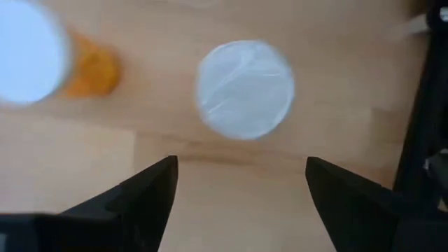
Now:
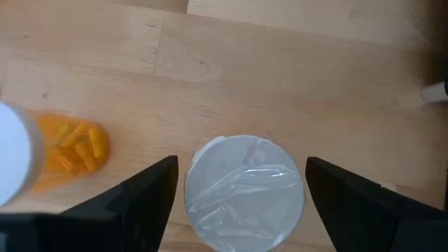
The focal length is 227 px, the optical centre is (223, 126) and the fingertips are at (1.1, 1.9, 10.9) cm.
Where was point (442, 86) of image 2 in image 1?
[423, 17]
